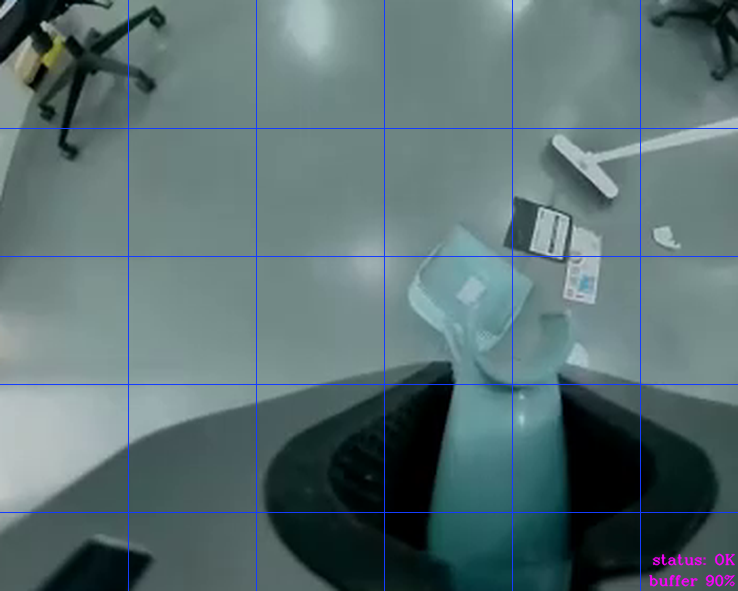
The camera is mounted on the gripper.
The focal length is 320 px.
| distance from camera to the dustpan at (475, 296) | 75 cm |
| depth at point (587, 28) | 75 cm |
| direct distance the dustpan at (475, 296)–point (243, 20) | 131 cm |
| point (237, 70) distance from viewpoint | 95 cm |
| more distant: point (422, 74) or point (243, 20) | point (243, 20) |
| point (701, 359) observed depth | 64 cm |
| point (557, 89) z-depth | 76 cm |
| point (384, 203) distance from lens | 82 cm |
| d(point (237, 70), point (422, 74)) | 64 cm |
